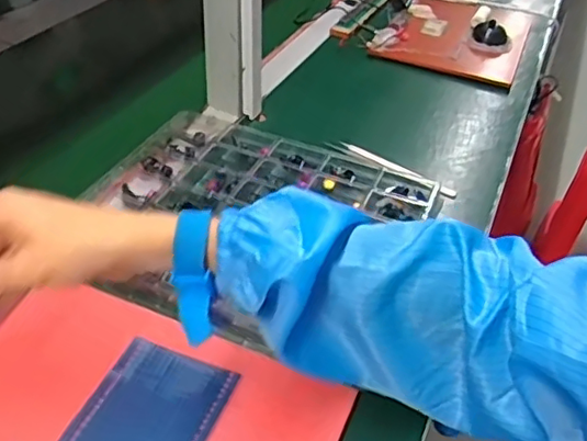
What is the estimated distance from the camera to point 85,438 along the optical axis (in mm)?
421

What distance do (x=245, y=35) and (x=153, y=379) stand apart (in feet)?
1.229

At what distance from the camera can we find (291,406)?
1.442 feet

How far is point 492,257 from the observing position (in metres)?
0.391

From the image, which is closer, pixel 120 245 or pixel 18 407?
pixel 120 245

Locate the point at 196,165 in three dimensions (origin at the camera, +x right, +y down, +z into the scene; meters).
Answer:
(-0.094, -0.055, 0.626)

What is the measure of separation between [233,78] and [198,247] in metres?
0.360

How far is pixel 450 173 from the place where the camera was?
2.181 feet

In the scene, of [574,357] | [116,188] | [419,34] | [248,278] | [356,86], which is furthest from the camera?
[419,34]

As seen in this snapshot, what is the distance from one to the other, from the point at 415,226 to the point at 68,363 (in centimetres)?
27.7

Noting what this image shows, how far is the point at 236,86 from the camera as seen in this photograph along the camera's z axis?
2.317 ft

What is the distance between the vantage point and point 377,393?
43.2 centimetres

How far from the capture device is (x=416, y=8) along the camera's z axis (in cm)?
97.4

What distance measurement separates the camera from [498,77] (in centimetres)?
81.6

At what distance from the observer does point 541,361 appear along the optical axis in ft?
0.996

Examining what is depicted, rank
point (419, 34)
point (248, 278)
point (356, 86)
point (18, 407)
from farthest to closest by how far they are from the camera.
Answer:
1. point (419, 34)
2. point (356, 86)
3. point (18, 407)
4. point (248, 278)

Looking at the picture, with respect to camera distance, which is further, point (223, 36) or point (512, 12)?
point (512, 12)

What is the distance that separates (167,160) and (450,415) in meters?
0.373

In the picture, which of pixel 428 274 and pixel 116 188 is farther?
pixel 116 188

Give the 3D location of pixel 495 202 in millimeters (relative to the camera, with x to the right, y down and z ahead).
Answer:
(206, -18, 632)

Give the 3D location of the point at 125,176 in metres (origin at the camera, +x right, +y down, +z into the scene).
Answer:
(-0.161, -0.044, 0.619)

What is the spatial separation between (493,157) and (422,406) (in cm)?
35.2

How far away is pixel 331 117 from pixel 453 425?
0.390 m
